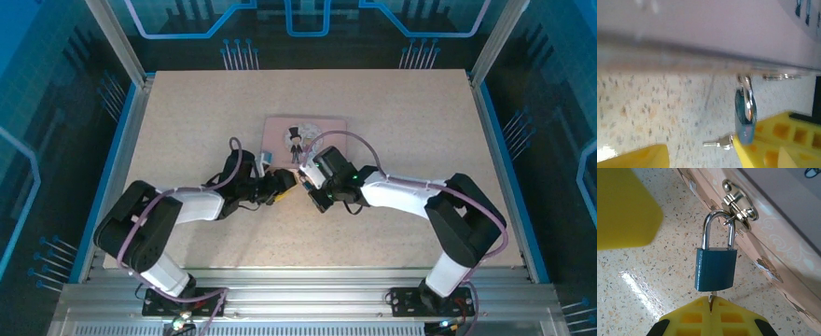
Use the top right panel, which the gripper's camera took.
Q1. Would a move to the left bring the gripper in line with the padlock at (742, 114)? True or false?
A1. false

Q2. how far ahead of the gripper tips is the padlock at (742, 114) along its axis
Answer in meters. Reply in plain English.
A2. Measured along the approach axis, the fingertips are short of the padlock at (742, 114) by 0.026 meters.

